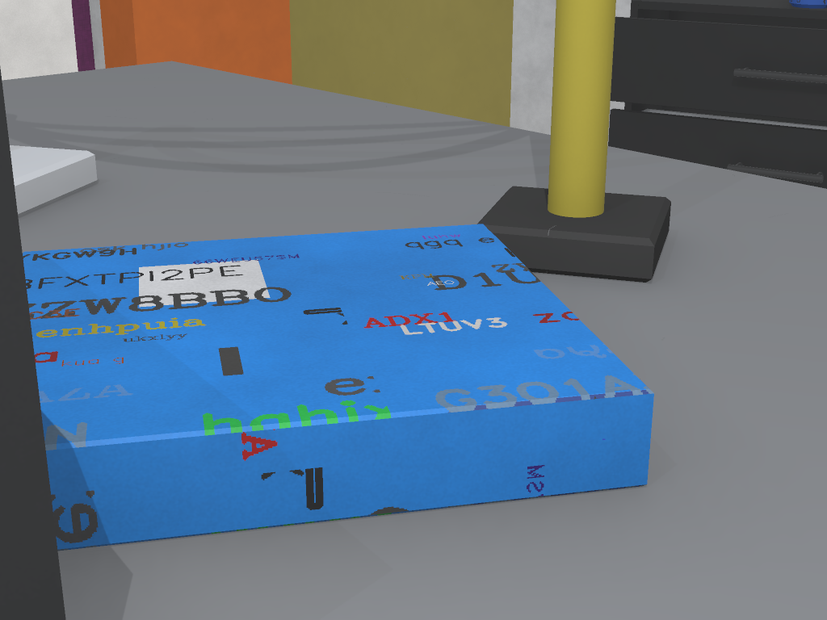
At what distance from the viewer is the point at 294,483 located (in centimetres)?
23.4

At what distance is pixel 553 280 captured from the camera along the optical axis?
38.3cm

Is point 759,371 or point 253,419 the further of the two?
point 759,371

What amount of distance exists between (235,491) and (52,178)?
0.912 feet

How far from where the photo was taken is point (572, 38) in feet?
1.25

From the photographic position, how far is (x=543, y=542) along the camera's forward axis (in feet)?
0.76

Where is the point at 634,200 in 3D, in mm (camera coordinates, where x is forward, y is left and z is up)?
(421, -79, 39)

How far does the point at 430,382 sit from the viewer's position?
248 millimetres

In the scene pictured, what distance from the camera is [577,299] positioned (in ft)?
1.20

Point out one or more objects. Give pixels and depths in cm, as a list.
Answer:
- box (316, 383): 24.7 cm

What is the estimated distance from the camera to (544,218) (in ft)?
1.31

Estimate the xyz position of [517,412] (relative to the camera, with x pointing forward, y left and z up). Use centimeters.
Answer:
(23.9, -2.1, -2.1)

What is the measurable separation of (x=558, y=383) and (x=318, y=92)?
0.51 m

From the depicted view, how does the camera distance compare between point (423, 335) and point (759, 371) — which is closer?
point (423, 335)

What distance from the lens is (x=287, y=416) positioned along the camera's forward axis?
0.23 metres

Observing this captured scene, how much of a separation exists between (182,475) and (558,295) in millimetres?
172

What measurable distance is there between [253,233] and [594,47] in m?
0.14

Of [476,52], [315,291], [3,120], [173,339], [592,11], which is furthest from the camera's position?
[476,52]
